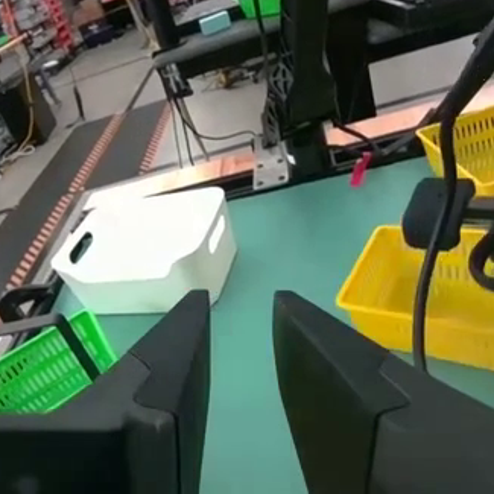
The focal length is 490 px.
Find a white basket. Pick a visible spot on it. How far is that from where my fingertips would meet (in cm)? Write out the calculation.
Where the fingertips would meet: pixel (243, 311), depth ≈ 11.0 cm
White basket: pixel (148, 251), depth ≈ 64.3 cm
Forward = object depth - fingertip depth = 64.3 - 11.0 = 53.3 cm
Right of the fingertips ≈ -7.4 cm
Down from the fingertips ≈ 1.5 cm
Distance = √(forward² + right² + down²) = √(53.3² + (-7.4)² + 1.5²) = 53.8 cm
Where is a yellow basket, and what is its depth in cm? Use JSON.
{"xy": [491, 333], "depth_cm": 35.6}
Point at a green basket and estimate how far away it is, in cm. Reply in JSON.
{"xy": [35, 377], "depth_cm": 51.0}
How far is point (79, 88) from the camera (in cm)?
467.5
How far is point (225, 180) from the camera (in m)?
0.736
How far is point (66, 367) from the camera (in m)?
0.514
